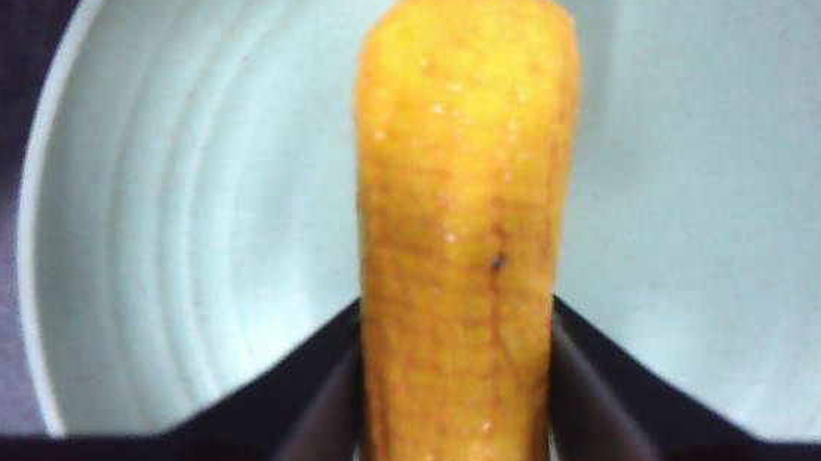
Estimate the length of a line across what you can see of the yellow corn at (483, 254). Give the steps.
Physical span ≈ 3.2 cm
Opposite edges: (362, 254), (556, 254)
Apparent span = 556 - 362 = 194 px
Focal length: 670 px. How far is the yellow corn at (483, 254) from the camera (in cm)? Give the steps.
Depth = focal length · physical span / apparent span = 670 · 3.2 / 194 = 11.1 cm
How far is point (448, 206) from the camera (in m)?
0.103
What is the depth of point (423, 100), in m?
0.105
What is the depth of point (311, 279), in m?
0.149
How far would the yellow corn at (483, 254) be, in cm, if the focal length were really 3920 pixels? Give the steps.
Depth = focal length · physical span / apparent span = 3920 · 3.2 / 194 = 64.7 cm
